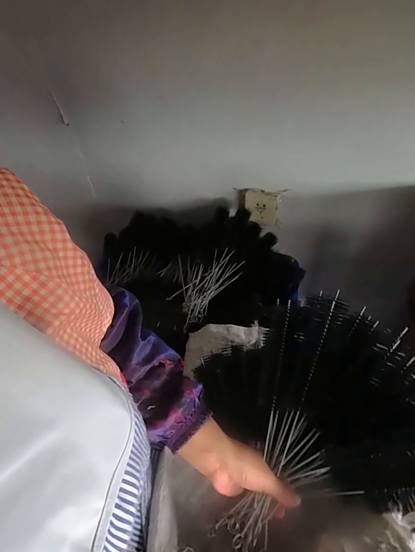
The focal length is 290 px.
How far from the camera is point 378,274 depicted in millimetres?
801

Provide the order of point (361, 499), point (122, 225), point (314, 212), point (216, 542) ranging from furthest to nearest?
point (122, 225)
point (314, 212)
point (216, 542)
point (361, 499)

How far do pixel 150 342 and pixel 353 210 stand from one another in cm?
61.4

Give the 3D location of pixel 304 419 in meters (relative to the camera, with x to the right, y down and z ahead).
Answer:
(0.116, 0.172, 0.346)

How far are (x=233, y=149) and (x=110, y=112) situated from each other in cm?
37.0

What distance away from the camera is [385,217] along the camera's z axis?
69.9 centimetres

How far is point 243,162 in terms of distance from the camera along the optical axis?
2.357 feet

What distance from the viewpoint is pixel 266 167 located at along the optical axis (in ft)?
2.33

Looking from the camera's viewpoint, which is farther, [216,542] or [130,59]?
[130,59]

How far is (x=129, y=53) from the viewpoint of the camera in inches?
24.95

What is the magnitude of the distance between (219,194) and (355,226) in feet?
1.25

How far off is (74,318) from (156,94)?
64.1 cm

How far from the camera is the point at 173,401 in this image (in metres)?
0.33

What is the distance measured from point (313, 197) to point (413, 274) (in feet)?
1.07

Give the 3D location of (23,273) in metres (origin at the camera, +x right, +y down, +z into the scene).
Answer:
(-0.116, -0.002, 0.182)

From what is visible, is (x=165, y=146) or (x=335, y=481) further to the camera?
(x=165, y=146)

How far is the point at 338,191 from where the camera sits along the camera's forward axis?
68.8 cm

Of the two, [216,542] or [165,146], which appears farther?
[165,146]

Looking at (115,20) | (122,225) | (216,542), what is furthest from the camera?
(122,225)

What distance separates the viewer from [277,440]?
0.37 metres

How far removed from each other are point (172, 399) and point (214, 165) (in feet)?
2.02

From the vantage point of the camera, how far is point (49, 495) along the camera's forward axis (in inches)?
5.91

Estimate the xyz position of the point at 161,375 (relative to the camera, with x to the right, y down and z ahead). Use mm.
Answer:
(-57, 124, 361)
